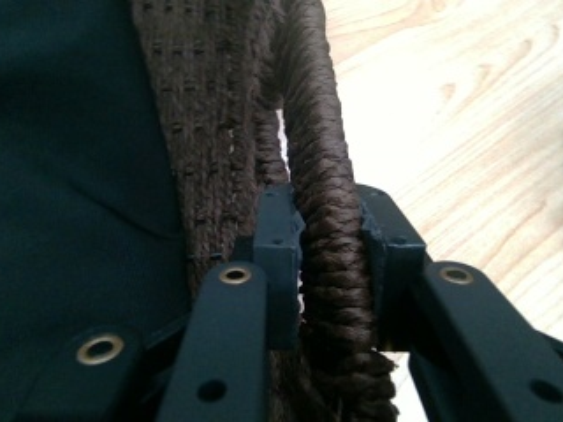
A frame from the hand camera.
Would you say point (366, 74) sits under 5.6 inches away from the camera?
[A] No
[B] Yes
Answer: [A] No
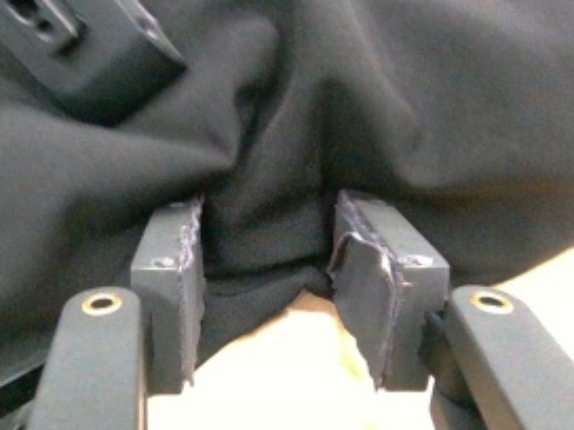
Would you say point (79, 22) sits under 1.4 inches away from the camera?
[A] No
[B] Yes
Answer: [A] No
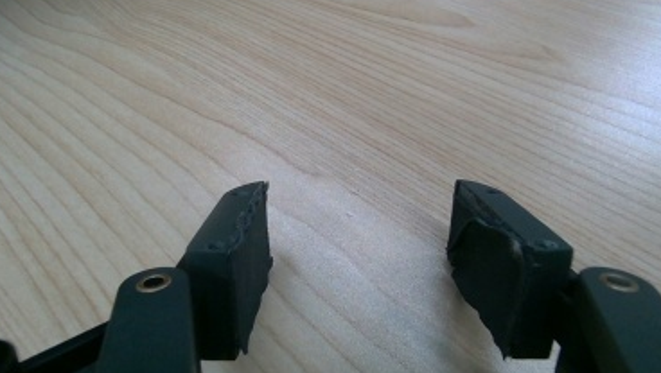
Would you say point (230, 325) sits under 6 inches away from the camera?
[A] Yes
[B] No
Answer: [A] Yes
